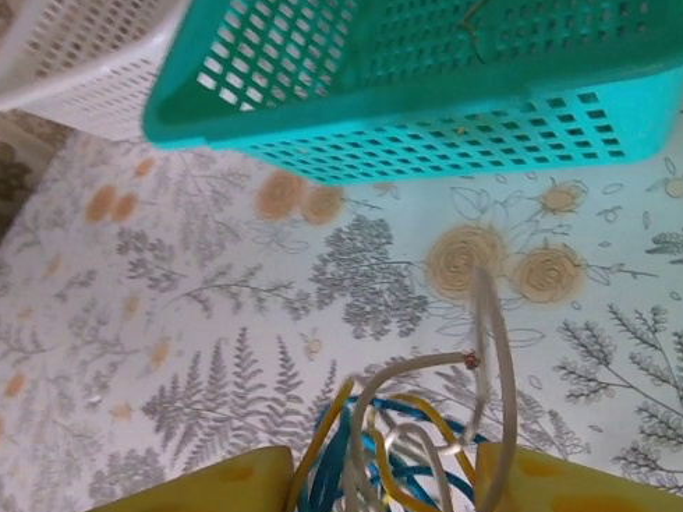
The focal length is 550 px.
| the floral table cover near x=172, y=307 forward distance from tips along the approach axis | 25.2 cm |
| Cam view up-or-down from the tool axis for the teal basket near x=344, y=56 | up |
| the floral table cover left-right offset from the gripper axis | 13.9 cm to the left |
| TCP approach offset of the teal basket | 31.5 cm |
| L/R offset from the jaws to the teal basket | 2.1 cm to the left |
